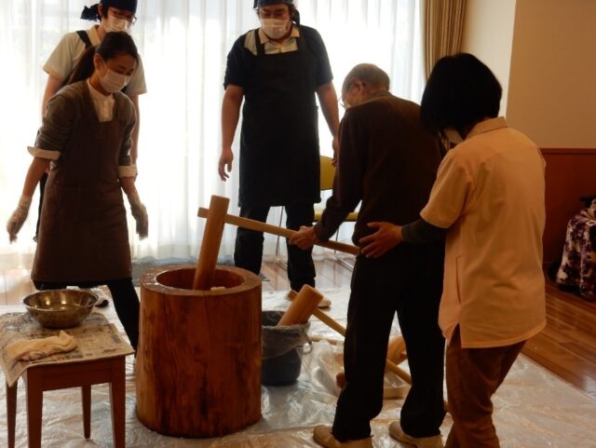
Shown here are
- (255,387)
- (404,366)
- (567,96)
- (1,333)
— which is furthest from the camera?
(567,96)

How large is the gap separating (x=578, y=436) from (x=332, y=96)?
177cm

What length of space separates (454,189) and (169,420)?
1.11 meters

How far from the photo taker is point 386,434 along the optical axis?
2096 millimetres

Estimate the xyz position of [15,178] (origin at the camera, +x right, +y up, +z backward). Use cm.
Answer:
(-164, 26, -395)

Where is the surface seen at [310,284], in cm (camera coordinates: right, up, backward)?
(6, -29, -326)

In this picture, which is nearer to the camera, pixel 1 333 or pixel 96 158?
pixel 1 333

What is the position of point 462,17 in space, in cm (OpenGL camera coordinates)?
(110, 139, -457)

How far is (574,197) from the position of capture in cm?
446

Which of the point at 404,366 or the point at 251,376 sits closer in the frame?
the point at 251,376

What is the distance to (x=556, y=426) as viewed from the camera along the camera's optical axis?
2.21m

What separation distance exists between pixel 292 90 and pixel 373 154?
52.6 inches

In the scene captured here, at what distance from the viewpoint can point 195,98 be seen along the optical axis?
4.25 metres

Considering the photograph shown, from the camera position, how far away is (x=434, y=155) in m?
1.76

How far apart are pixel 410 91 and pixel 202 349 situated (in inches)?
125

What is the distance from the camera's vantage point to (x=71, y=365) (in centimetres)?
163

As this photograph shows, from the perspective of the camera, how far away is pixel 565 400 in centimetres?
239

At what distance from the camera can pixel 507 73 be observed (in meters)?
4.23

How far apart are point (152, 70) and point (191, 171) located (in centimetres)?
66

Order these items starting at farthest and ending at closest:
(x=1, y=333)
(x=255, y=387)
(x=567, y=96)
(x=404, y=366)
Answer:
(x=567, y=96) > (x=404, y=366) > (x=255, y=387) > (x=1, y=333)

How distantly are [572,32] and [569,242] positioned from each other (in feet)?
4.47

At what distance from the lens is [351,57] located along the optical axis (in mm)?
4477
